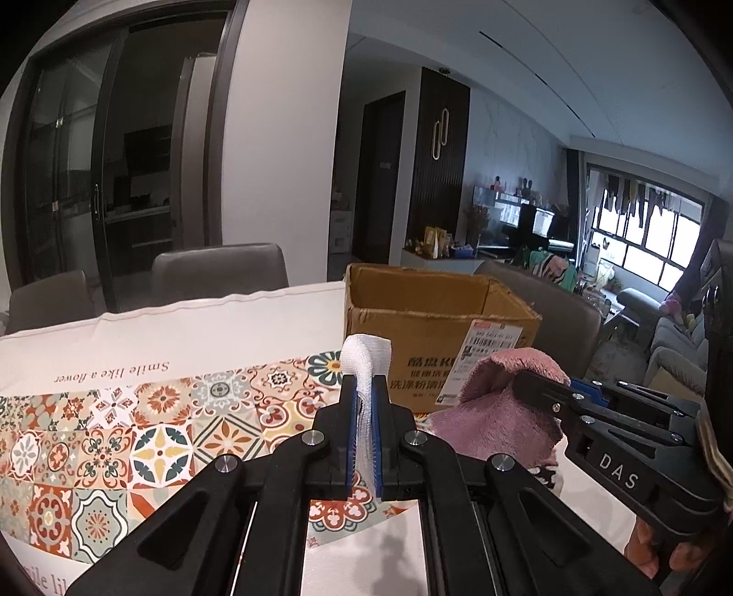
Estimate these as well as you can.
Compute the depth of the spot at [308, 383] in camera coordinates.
392 mm
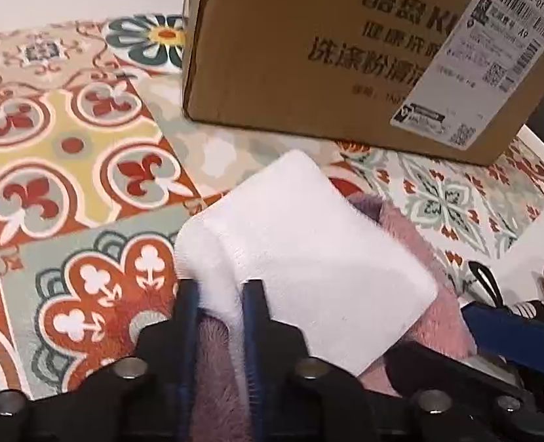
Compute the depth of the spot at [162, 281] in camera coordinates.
143 mm
